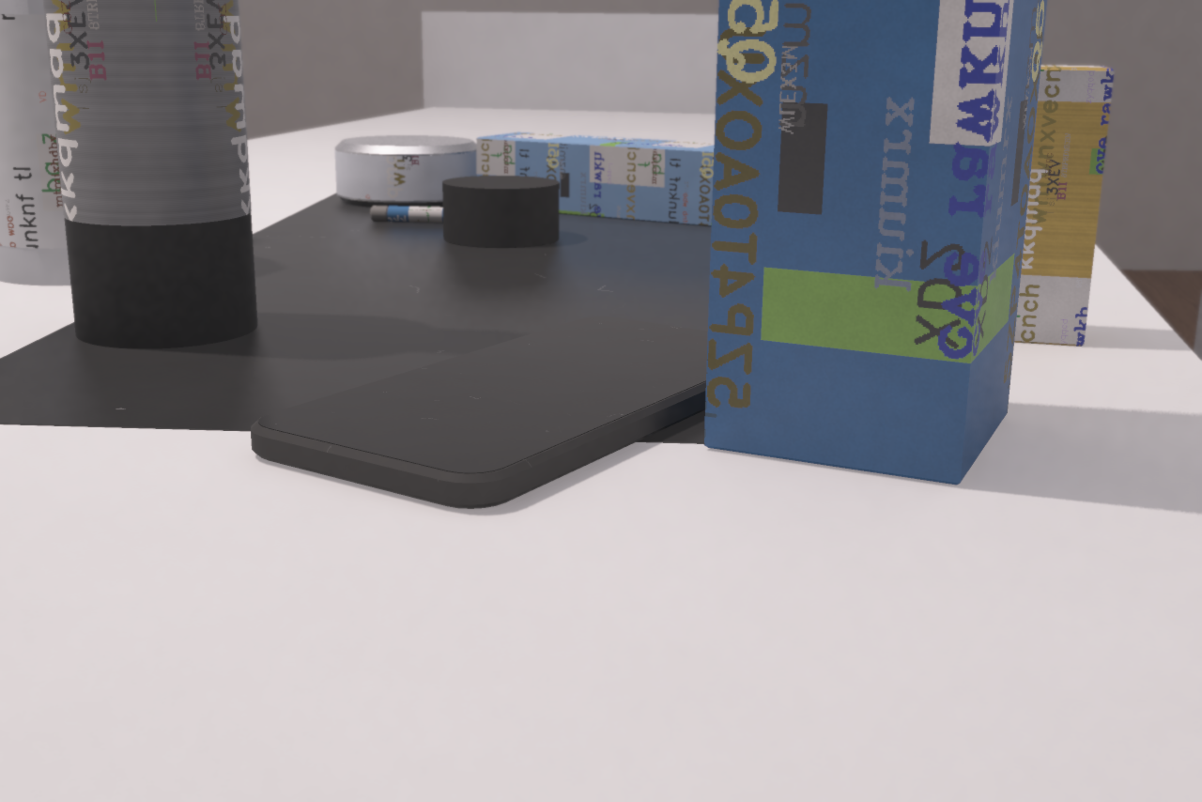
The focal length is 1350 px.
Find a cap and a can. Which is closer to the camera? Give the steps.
Cap: pixel (500, 211), depth ≈ 63.3 cm
Can: pixel (401, 168), depth ≈ 75.6 cm
Depths: 63.3 < 75.6
Answer: cap
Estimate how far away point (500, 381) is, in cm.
37.0
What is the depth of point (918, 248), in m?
0.305
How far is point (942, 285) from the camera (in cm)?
30.5
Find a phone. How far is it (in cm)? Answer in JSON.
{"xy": [499, 413], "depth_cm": 34.0}
